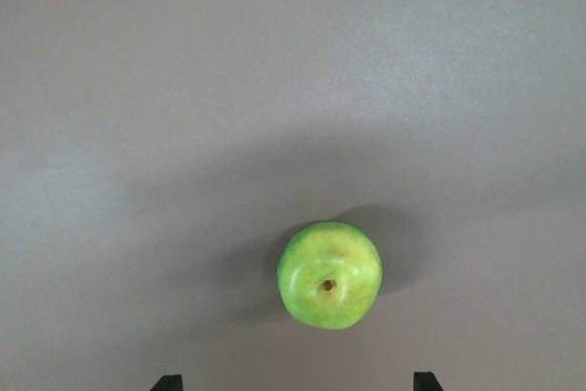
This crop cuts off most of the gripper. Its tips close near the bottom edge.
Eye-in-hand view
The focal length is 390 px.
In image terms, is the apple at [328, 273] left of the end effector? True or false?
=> False
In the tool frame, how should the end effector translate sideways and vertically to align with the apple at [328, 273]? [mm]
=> 15mm to the right and 20mm up
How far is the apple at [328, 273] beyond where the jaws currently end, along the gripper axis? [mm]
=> 123mm
